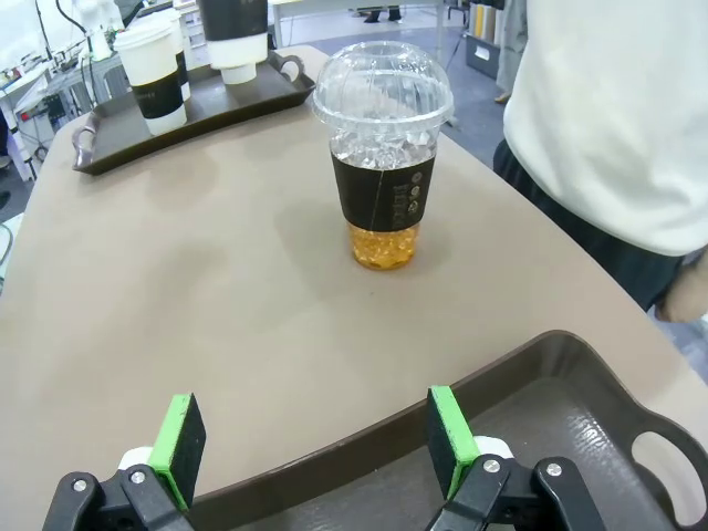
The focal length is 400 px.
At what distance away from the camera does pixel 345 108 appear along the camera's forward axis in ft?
0.731

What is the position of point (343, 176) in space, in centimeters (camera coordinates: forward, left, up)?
(26.9, 0.7, 6.9)

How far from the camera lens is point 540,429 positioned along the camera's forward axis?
0.229 m

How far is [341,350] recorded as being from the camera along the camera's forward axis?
28.5cm

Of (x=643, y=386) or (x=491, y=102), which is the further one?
(x=491, y=102)

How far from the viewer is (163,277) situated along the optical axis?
34.2cm

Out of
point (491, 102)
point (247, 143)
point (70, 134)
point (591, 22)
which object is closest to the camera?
point (591, 22)

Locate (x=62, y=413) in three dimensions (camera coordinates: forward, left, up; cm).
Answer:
(24.9, 23.4, -11.0)

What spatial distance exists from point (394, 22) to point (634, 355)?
4932 millimetres

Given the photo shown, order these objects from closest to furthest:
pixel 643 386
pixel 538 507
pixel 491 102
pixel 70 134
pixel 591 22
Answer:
pixel 538 507 → pixel 643 386 → pixel 591 22 → pixel 70 134 → pixel 491 102

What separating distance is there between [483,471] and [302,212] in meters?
0.337

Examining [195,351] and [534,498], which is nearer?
[534,498]

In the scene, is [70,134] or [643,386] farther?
[70,134]

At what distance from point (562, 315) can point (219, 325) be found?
0.274 metres

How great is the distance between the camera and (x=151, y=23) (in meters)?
0.423

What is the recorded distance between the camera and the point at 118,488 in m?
0.077

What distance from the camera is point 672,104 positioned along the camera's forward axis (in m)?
0.279

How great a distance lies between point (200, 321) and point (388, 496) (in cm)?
19.7

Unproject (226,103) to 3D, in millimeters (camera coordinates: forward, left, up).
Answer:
(592, 209, 283)

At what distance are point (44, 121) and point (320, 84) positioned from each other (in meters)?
2.919

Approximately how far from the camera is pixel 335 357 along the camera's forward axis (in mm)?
281

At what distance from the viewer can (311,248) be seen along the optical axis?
1.170 ft

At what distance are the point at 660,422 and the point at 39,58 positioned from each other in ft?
9.166
